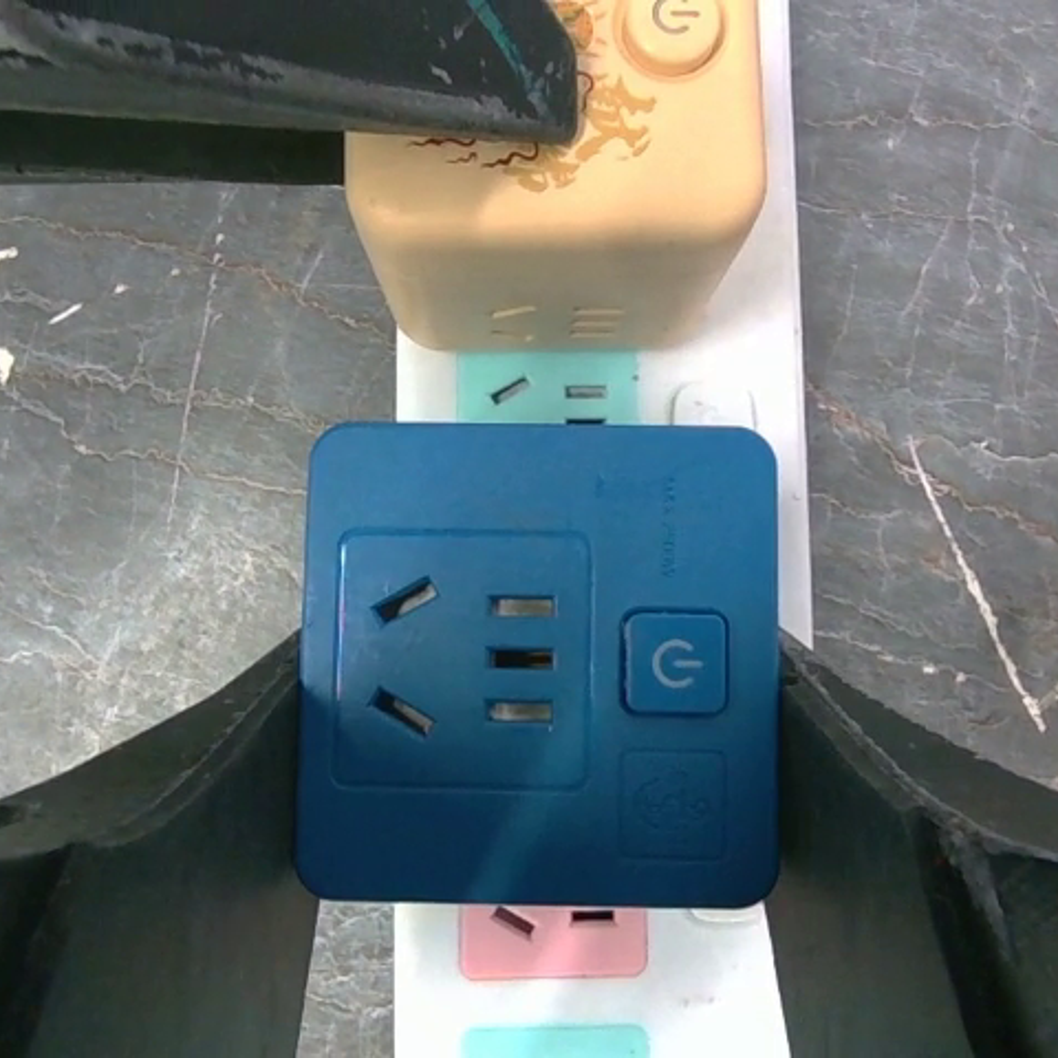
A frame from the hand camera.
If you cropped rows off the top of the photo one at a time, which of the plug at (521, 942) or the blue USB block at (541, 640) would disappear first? the blue USB block
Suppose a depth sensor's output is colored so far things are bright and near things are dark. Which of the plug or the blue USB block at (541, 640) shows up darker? the blue USB block
